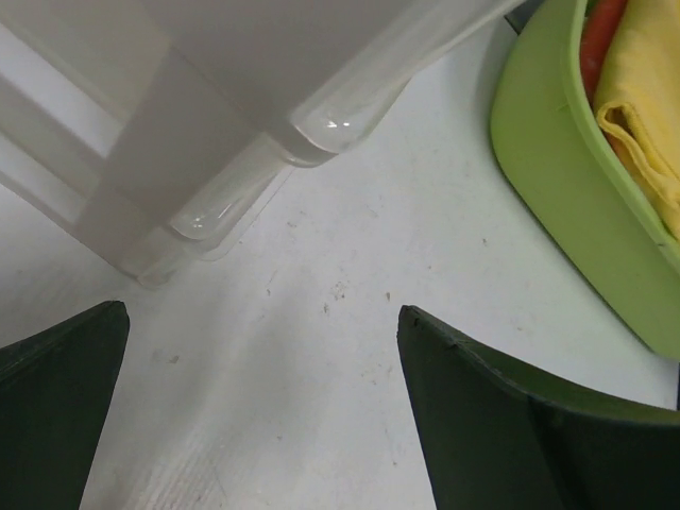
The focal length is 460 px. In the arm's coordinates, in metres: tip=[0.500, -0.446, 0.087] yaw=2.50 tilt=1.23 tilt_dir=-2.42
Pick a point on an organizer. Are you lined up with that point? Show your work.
Organizer: at (181, 106)
Where the gripper would land if it went straight down: (191, 334)
Gap right in the image ≈ -0.048 m
Gap up in the image ≈ 0.028 m
Image right, in the arm's axes = (cos(yaw), sin(yaw)) = (cos(2.50), sin(2.50)) = (-0.801, 0.598)
Image up, in the arm's axes = (-sin(yaw), cos(yaw)) = (-0.598, -0.801)
Move = gap right × image right + gap up × image up = -0.048 × (-0.801, 0.598) + 0.028 × (-0.598, -0.801) = (0.022, -0.051) m
Target = tip + move = (0.500, -0.446) + (0.022, -0.051) = (0.522, -0.497) m
Distance to move = √(0.022² + (-0.051)²) = 0.056 m
Lined up (within 0.02 m)? 0.056 ≥ 0.02, so no
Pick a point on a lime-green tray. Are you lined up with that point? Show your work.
Lime-green tray: at (563, 191)
Where the gripper would land if it went straight down: (191, 334)
Gap right in the image ≈ 0.250 m
Gap up in the image ≈ 0.115 m
Image right, in the arm's axes = (cos(yaw), sin(yaw)) = (cos(2.50), sin(2.50)) = (-0.801, 0.598)
Image up, in the arm's axes = (-sin(yaw), cos(yaw)) = (-0.598, -0.801)
Move = gap right × image right + gap up × image up = 0.250 × (-0.801, 0.598) + 0.115 × (-0.598, -0.801) = (-0.269, 0.057) m
Target = tip + move = (0.500, -0.446) + (-0.269, 0.057) = (0.231, -0.389) m
Distance to move = √((-0.269)² + 0.057²) = 0.275 m
Lined up (within 0.02 m)? 0.275 ≥ 0.02, so no
